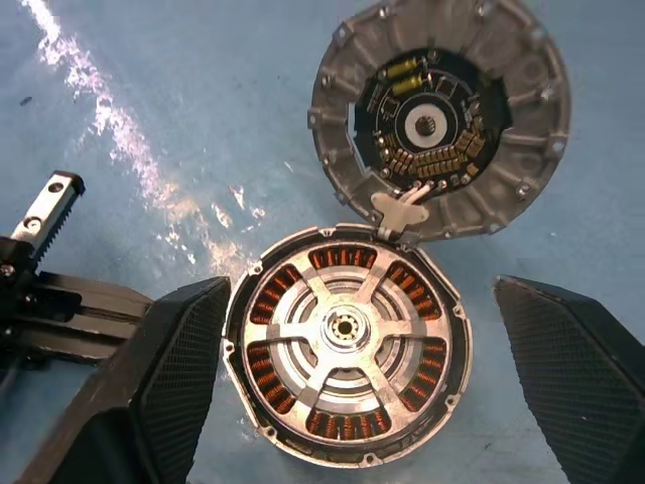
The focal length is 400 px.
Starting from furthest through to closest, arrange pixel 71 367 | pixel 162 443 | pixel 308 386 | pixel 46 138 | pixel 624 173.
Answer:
pixel 46 138 → pixel 624 173 → pixel 71 367 → pixel 308 386 → pixel 162 443

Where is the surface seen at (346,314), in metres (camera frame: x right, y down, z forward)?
(0.011, 0.029, 0.159)

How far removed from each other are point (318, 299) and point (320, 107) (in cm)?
7.8

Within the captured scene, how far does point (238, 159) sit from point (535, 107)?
16.4 cm

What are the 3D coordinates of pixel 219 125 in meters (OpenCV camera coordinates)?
(-0.065, -0.075, 0.256)

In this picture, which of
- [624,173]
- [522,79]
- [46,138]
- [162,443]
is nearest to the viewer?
[162,443]

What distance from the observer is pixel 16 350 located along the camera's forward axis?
15.5 cm

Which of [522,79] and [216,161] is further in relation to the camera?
[216,161]

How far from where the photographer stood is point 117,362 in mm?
65

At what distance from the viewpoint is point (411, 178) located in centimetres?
16.2

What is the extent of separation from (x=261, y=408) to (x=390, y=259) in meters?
0.078

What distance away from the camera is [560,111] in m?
0.123

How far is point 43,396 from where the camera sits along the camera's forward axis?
7.03 inches

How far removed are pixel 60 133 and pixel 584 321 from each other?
11.78 inches

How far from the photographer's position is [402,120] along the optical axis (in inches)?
5.99

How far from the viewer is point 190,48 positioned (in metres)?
0.295

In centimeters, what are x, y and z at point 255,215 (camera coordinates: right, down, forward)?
(-3.5, -1.5, 22.1)

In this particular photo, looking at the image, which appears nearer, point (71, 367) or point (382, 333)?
point (382, 333)

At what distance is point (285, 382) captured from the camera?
0.489 feet

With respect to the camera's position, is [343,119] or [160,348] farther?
[343,119]

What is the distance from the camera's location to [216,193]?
0.229 m

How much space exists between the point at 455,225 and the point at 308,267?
0.202ft

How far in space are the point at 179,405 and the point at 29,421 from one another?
0.500 feet
